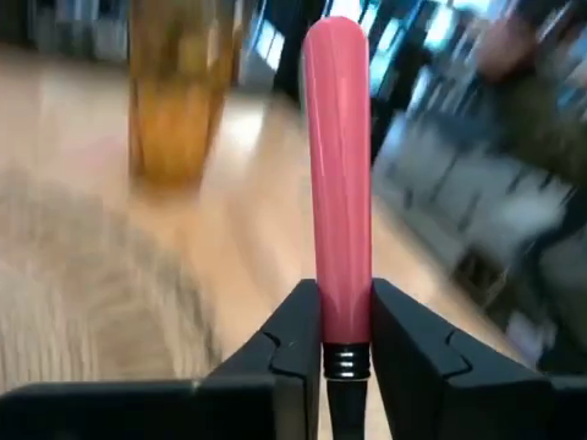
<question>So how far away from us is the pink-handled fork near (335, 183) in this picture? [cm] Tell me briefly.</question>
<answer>The camera is 9.4 cm from the pink-handled fork near (335, 183).</answer>
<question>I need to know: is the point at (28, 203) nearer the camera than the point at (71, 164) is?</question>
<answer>yes</answer>
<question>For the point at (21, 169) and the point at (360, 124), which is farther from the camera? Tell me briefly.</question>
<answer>The point at (21, 169).</answer>
